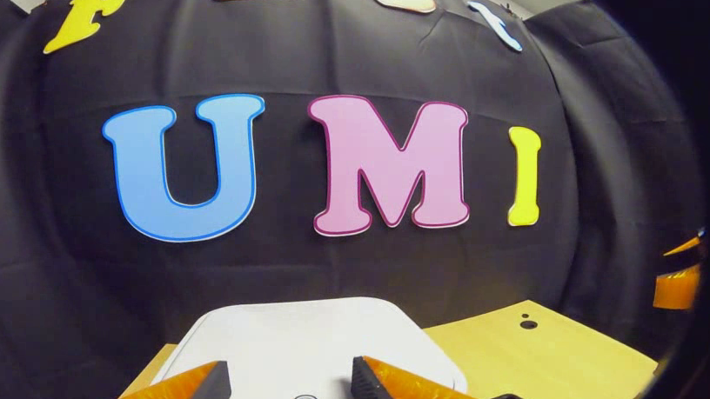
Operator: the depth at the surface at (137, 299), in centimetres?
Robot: 44.7 centimetres
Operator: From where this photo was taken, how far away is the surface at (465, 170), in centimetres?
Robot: 61.9 centimetres
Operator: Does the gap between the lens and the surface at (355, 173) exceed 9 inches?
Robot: yes
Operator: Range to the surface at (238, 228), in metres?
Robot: 0.498 metres
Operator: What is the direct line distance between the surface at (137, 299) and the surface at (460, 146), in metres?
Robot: 0.848 metres
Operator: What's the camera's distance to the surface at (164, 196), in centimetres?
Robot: 44.4 centimetres
